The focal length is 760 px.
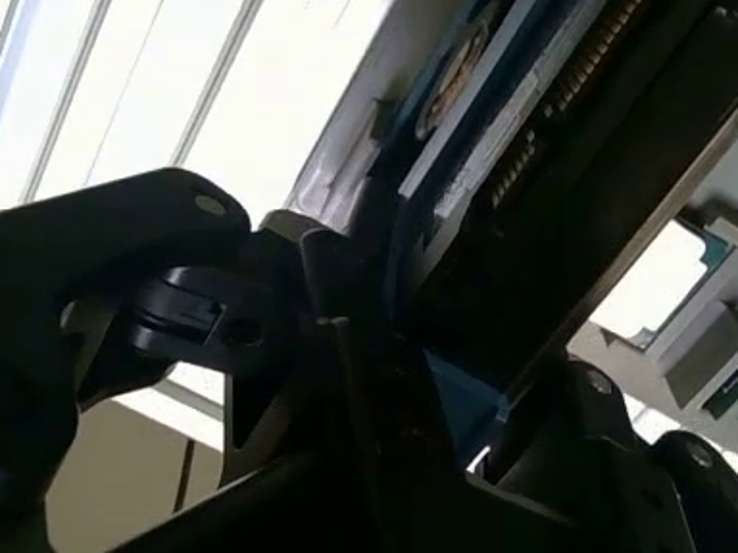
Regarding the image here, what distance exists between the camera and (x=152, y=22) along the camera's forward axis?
0.238 m

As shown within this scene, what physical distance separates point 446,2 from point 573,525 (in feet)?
0.573

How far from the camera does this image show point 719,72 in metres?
0.104

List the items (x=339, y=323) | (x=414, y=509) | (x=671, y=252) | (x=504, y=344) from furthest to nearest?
1. (x=671, y=252)
2. (x=504, y=344)
3. (x=339, y=323)
4. (x=414, y=509)

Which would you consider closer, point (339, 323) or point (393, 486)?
point (393, 486)

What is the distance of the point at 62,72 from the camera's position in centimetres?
24.9

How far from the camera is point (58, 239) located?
9.3 centimetres

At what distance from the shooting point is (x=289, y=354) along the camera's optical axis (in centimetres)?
11.8

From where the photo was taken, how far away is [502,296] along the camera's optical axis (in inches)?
4.66

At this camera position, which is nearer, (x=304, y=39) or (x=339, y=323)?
(x=339, y=323)

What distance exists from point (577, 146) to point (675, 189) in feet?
0.053

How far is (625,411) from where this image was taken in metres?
0.116

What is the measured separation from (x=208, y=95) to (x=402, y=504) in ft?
0.653

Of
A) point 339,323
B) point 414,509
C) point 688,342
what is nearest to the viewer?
point 414,509

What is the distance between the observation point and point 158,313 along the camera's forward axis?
0.110m

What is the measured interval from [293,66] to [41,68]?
8.2 cm

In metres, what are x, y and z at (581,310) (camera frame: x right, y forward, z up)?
(0.033, 0.118, -0.005)

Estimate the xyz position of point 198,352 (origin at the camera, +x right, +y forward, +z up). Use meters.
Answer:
(-0.025, 0.115, -0.011)

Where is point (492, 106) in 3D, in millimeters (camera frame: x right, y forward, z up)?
(22, 133, 30)

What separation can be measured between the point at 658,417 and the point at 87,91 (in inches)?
9.23

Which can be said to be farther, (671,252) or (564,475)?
(671,252)

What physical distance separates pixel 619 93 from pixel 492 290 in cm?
3.5

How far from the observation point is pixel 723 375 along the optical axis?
0.249 meters
